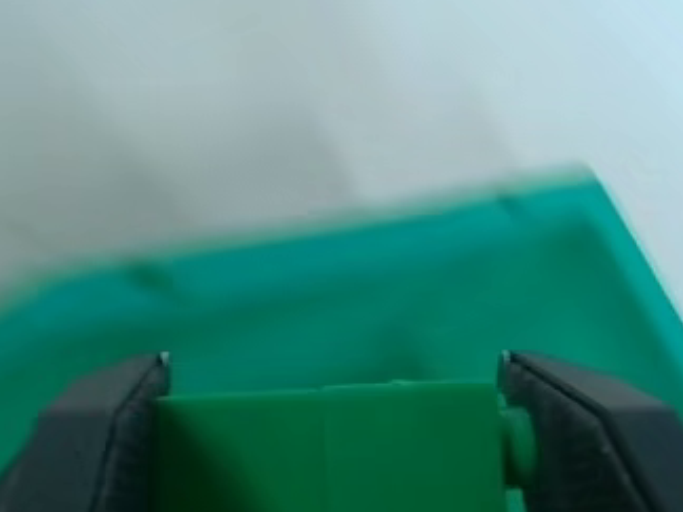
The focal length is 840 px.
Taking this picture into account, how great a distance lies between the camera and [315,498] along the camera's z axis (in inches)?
3.40

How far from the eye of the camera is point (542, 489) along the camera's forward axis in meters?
0.089

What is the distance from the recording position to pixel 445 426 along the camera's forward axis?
0.292 ft

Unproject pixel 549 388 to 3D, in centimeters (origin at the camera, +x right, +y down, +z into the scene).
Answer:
(2.2, 1.4, 8.8)

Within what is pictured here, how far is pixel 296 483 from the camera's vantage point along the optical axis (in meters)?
0.087

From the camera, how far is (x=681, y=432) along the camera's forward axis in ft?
0.248

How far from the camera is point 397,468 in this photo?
3.45 inches

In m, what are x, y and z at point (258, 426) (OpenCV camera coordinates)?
(-0.009, 0.018, 0.088)

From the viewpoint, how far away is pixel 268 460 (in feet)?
0.285

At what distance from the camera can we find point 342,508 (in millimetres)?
86

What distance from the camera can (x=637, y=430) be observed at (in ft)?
0.245

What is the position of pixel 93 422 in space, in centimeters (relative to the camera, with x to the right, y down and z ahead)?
(-2.3, 1.6, 7.6)
